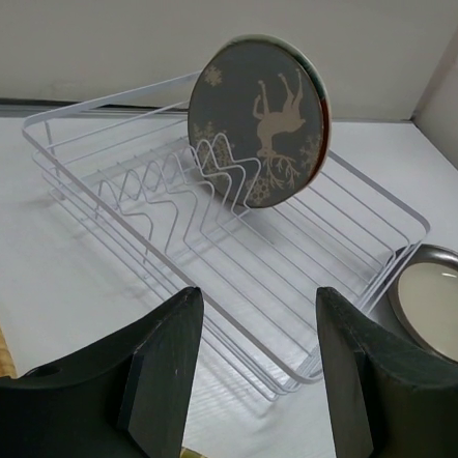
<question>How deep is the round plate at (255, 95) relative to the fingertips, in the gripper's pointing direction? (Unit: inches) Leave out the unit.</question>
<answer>15.6</answer>
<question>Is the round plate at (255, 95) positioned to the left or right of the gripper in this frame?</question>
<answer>left</answer>
